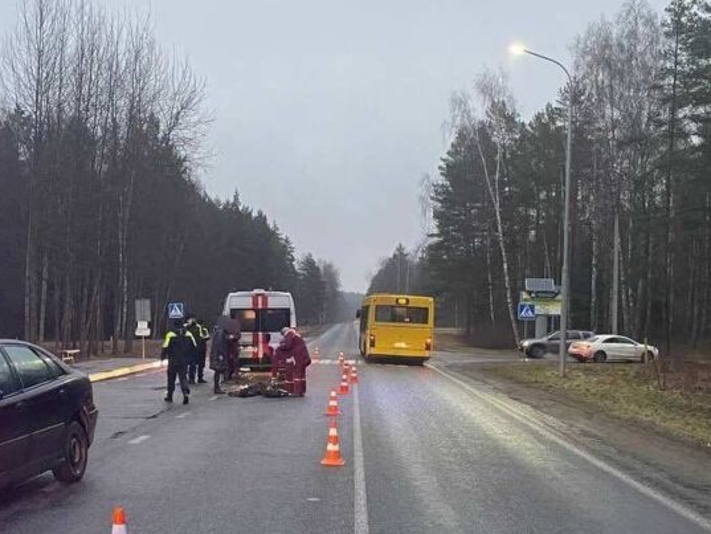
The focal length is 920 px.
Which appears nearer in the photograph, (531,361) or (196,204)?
(531,361)

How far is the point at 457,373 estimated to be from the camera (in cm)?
3444

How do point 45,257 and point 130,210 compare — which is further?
point 130,210

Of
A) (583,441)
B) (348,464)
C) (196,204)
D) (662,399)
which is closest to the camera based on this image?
(348,464)

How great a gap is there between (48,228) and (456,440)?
28680 millimetres

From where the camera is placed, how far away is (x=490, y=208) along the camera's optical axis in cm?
6773

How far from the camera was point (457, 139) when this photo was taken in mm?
65733

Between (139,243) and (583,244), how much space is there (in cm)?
3306

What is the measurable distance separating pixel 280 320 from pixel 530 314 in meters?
25.7

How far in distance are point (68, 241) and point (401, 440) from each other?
29.2 meters

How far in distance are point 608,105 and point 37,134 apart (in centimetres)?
2924

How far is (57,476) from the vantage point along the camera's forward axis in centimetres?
943

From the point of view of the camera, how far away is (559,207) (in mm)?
68901

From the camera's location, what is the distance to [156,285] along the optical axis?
210 feet

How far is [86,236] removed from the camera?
42.3 m

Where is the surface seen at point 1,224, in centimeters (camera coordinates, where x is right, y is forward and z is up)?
(-2376, 6040, 291)

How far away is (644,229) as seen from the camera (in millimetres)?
52779

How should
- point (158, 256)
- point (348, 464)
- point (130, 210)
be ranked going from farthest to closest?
point (158, 256)
point (130, 210)
point (348, 464)

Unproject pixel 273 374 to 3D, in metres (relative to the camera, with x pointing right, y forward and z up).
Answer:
(-1.92, 21.32, -2.50)

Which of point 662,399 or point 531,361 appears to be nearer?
point 662,399

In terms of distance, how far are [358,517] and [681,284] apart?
52609mm

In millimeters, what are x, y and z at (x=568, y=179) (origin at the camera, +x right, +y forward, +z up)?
(6539, 29753, 2663)

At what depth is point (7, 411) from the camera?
8.04m
